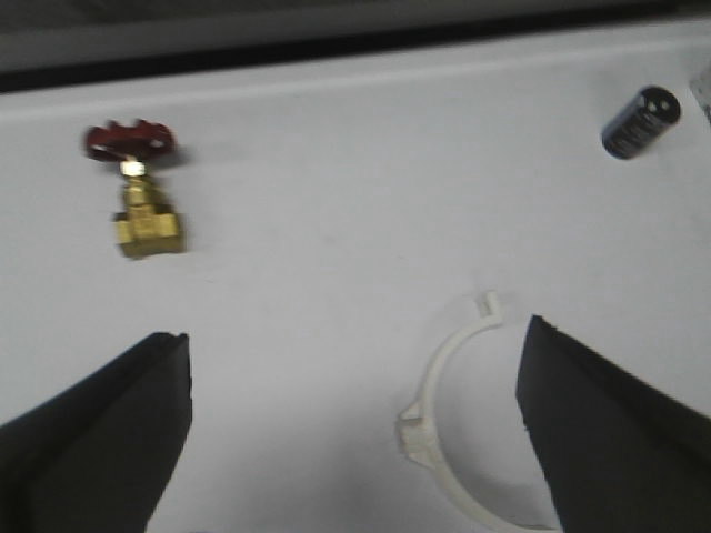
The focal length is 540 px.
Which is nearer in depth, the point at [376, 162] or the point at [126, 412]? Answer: the point at [126, 412]
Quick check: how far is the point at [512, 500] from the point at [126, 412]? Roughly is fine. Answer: 0.28 m
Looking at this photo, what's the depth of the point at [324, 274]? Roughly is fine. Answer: 0.34 m
